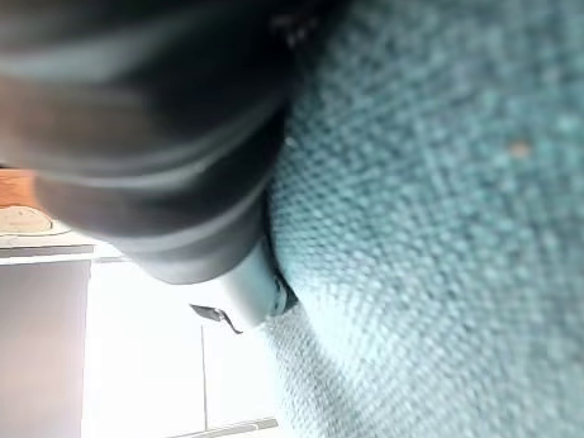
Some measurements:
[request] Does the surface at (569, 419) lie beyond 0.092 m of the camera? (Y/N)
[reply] N
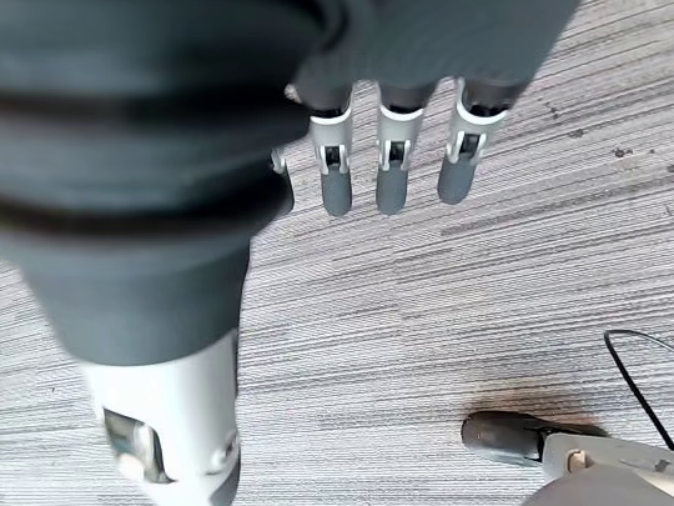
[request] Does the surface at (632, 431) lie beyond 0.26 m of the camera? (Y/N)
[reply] Y
